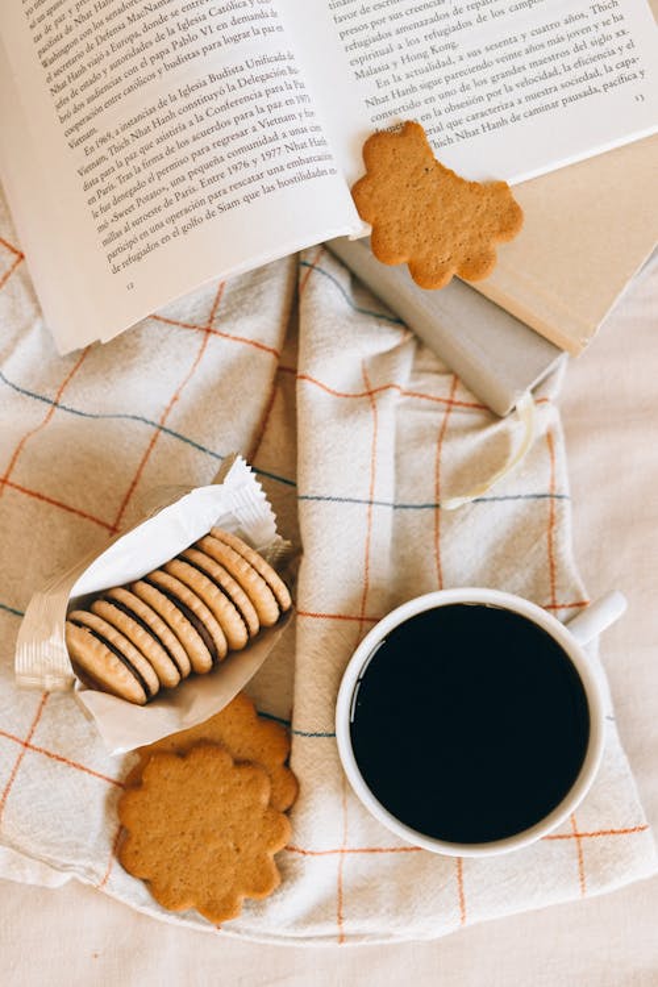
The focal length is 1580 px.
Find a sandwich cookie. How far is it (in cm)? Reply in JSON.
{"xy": [109, 658], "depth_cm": 54.6}
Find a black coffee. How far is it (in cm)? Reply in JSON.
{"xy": [469, 723], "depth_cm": 57.6}
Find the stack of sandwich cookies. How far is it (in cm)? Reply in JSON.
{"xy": [177, 617], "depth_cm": 55.6}
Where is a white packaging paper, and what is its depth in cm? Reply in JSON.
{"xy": [130, 565], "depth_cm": 56.8}
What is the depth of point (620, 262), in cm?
59.3
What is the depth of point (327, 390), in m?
0.62
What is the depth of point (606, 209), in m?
0.59
